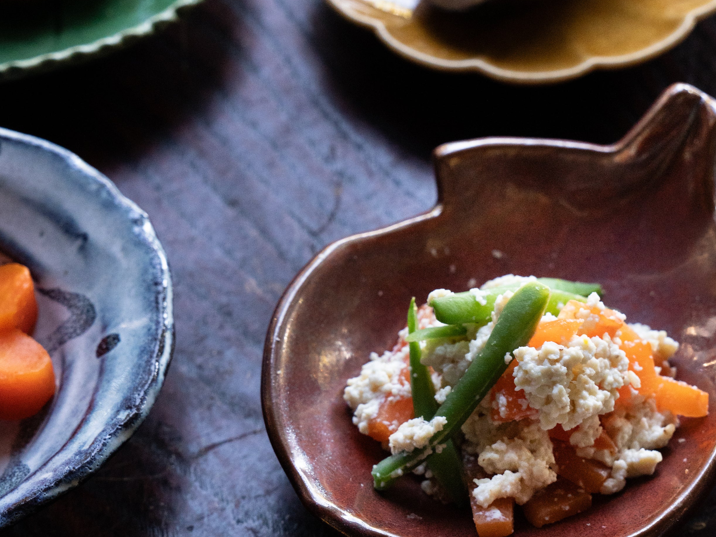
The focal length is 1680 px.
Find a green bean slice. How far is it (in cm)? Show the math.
Position in the image: (426, 412)
Edges: (412, 297), (460, 507)
Span in pixels = √((460 − 412)² + (507 − 297)²) = 215 px
Physical span ≈ 3.8 cm
Depth = focal length × physical span ÷ span in pixels = 1680 × 3.8 ÷ 215 = 29.7 cm
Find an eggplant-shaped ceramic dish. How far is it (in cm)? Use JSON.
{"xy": [528, 232], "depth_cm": 34.0}
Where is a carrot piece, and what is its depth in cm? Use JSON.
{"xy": [12, 373], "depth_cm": 30.6}
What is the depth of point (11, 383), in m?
0.305
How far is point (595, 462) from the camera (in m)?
0.302
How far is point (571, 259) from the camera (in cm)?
34.0
